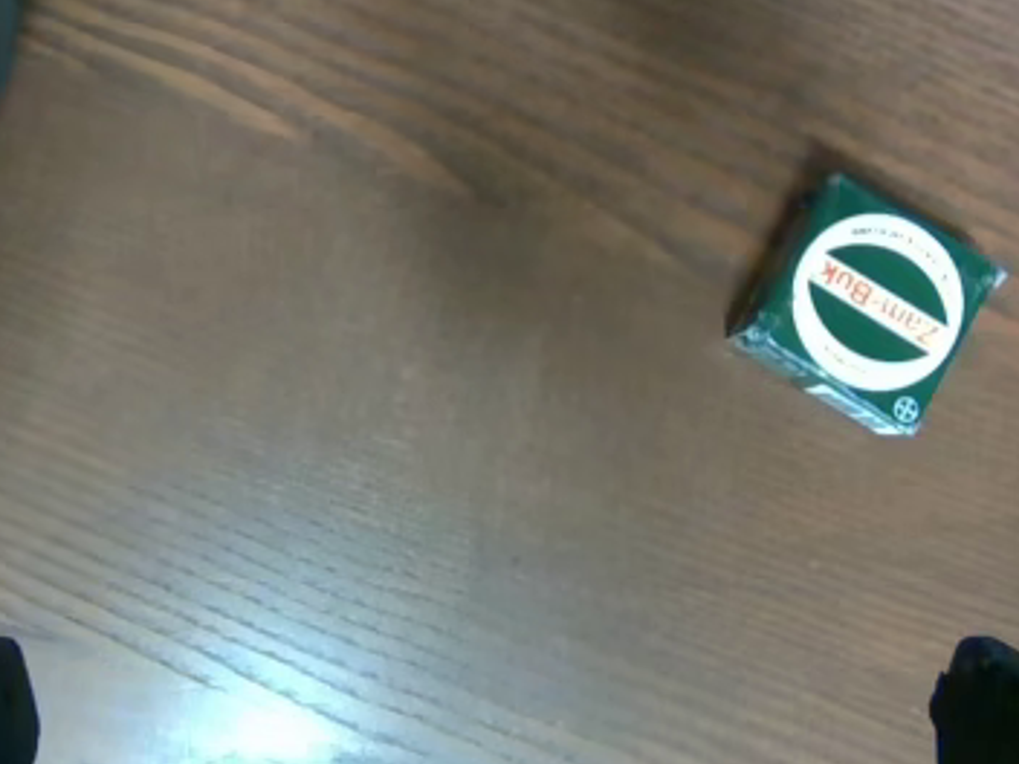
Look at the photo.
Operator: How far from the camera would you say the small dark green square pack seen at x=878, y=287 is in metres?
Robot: 0.299 metres
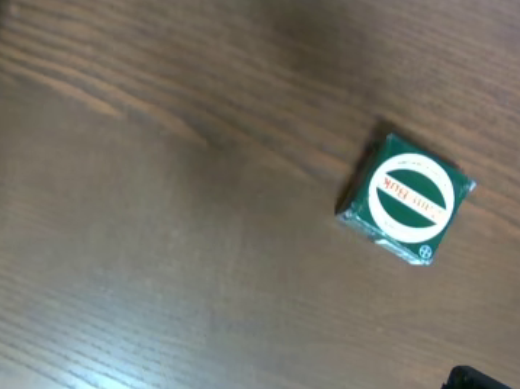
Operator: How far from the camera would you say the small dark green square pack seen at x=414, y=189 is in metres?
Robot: 0.299 metres
